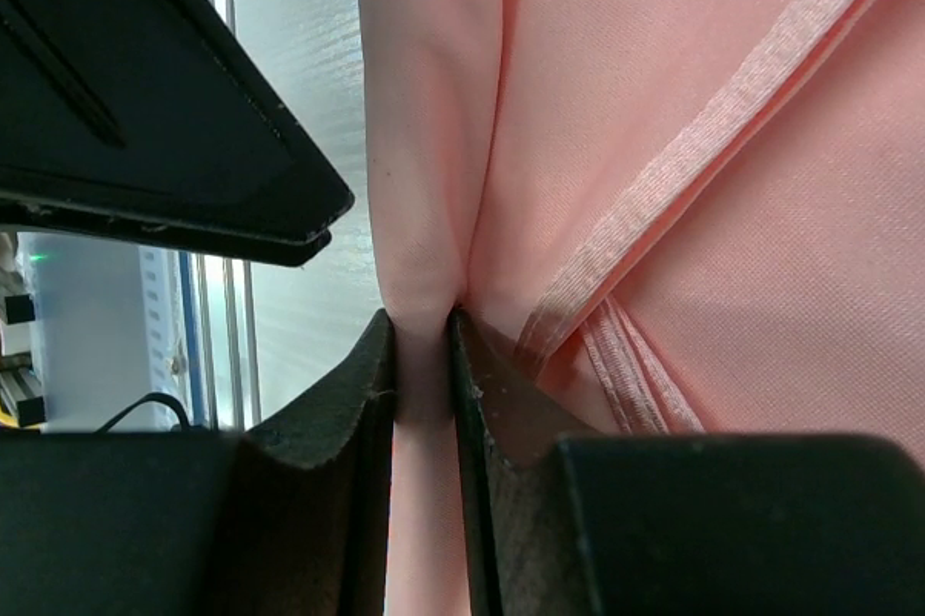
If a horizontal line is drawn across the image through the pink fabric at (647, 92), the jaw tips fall below it.
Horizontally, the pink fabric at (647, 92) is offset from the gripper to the right.
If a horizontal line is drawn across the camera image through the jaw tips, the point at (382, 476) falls below it.
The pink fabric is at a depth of 0.110 m.
